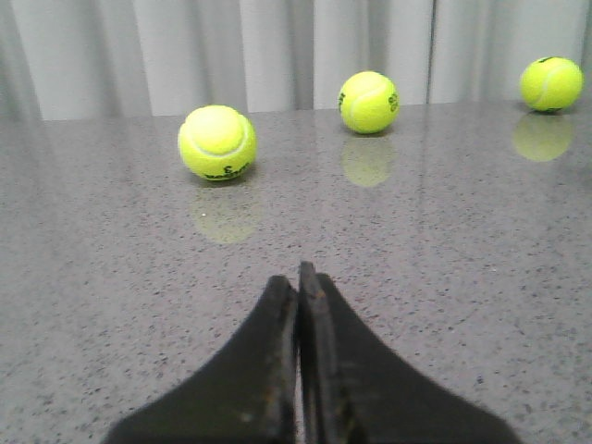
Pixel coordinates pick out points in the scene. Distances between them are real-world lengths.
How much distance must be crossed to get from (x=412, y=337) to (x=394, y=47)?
49.3cm

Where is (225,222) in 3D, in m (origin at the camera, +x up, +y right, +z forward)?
(-0.016, -0.055, 0.351)

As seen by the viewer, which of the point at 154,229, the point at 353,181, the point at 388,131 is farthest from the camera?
the point at 388,131

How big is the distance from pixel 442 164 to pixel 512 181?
6.8 cm

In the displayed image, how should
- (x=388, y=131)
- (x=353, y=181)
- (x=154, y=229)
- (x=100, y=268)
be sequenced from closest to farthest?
(x=100, y=268), (x=154, y=229), (x=353, y=181), (x=388, y=131)

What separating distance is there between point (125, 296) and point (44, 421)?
0.086 m

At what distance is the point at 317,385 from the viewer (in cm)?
8.7

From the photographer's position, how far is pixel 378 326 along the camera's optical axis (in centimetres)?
23.3

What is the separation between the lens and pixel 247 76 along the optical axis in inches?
25.28

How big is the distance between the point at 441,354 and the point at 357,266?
0.083m

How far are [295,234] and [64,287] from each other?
153mm

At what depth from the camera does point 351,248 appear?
0.305 meters

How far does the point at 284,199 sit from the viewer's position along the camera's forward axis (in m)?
0.385

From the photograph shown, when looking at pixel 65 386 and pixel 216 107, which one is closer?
pixel 65 386

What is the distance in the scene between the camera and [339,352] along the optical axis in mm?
79

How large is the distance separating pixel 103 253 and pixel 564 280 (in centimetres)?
29.3

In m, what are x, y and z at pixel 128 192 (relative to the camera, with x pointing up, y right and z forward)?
(0.008, -0.155, 0.419)

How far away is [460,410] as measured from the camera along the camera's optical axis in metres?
0.063

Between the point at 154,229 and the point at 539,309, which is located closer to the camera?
the point at 539,309

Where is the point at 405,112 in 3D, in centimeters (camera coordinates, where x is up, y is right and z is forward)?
(12.1, 14.7, 61.5)

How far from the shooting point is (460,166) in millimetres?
424

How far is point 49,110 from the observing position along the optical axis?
0.671 meters

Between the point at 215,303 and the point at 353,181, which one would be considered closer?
the point at 215,303
